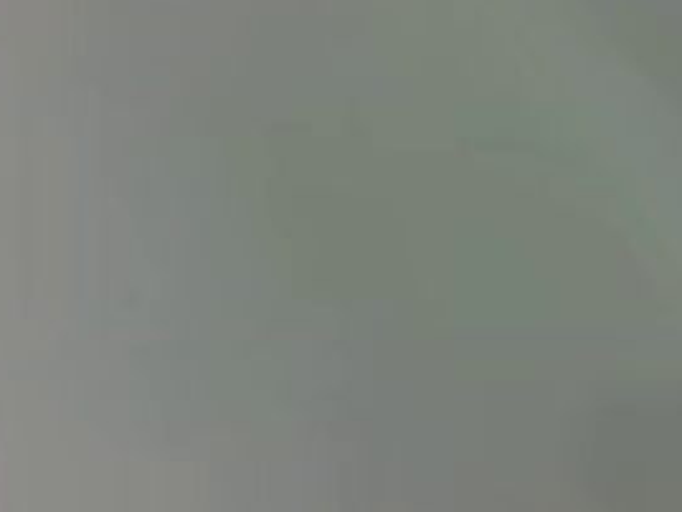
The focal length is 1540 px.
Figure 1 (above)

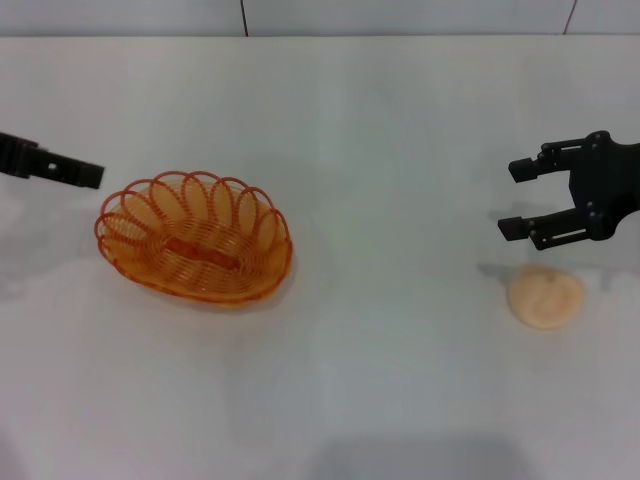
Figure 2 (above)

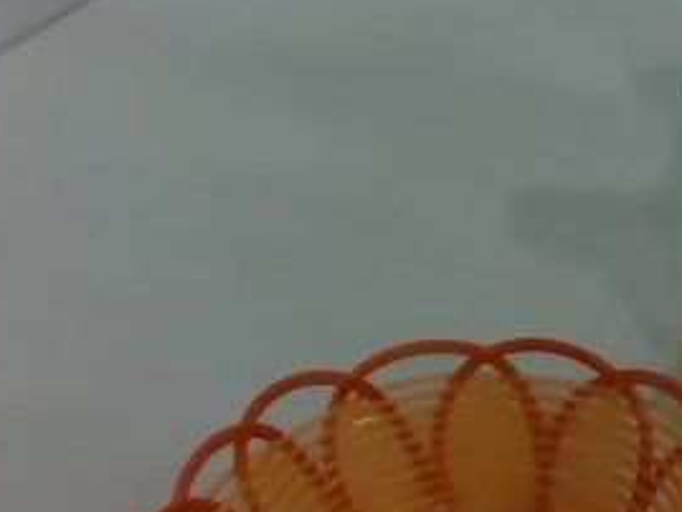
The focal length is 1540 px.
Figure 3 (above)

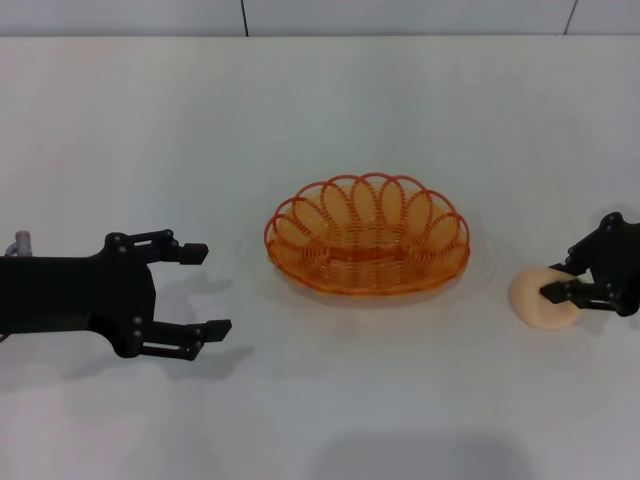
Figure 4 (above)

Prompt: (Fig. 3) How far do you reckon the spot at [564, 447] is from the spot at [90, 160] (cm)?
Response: roughly 27.2 centimeters

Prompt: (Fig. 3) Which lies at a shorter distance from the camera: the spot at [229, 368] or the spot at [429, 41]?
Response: the spot at [229, 368]

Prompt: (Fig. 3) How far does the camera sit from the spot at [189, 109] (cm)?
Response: roughly 64.8 centimeters

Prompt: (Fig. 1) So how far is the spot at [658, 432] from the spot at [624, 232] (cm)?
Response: roughly 6.5 centimeters

